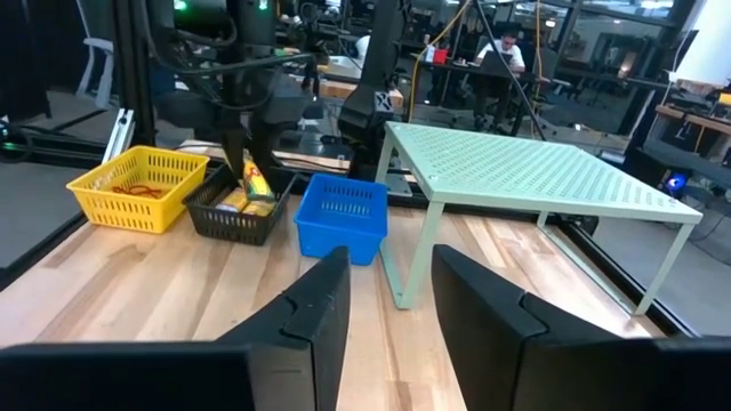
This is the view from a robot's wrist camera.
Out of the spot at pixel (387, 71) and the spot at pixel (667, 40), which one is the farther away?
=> The spot at pixel (667, 40).
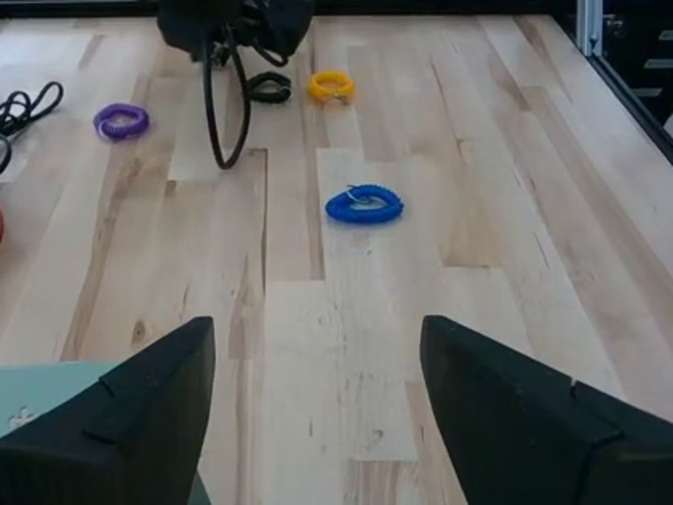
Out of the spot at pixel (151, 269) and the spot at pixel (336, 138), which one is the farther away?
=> The spot at pixel (336, 138).
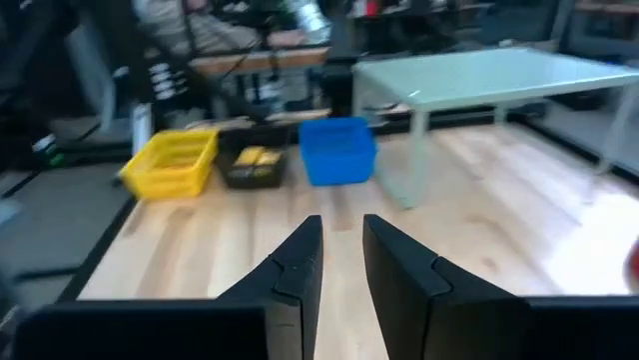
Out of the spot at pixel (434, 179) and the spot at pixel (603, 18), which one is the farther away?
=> The spot at pixel (603, 18).
